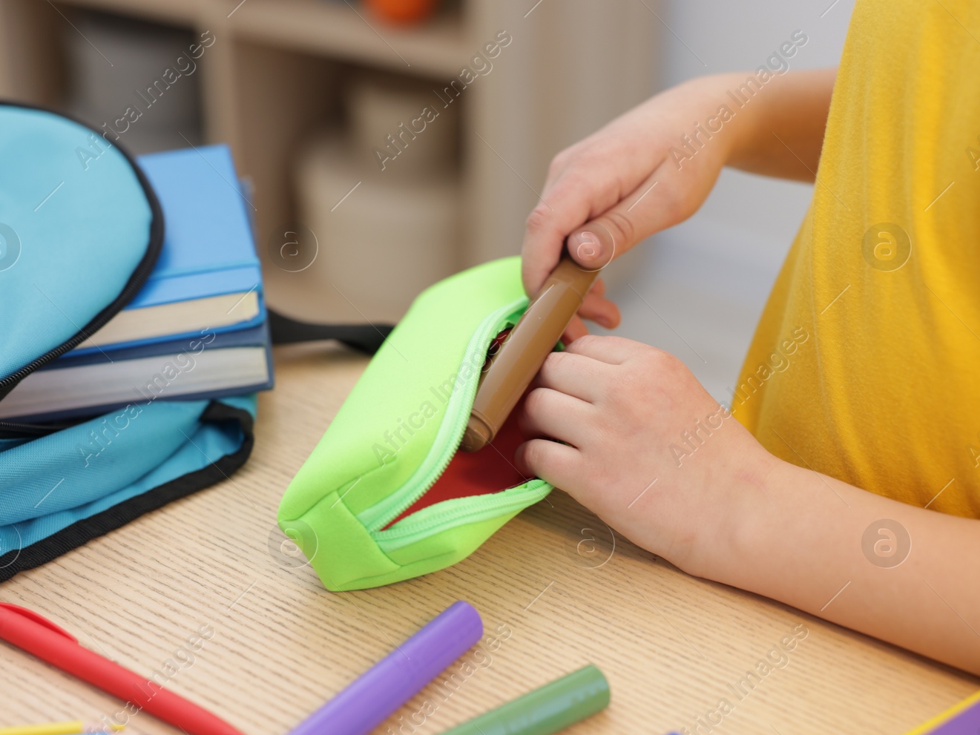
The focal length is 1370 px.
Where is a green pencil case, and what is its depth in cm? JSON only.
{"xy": [412, 446], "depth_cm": 55.5}
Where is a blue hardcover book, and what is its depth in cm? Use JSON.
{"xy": [193, 255], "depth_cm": 68.3}
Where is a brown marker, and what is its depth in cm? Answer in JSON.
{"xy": [524, 351], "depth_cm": 59.6}
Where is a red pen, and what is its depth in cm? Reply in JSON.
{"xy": [96, 670], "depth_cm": 53.9}
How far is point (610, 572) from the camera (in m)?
0.596
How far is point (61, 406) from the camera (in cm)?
64.9
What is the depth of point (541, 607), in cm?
57.7
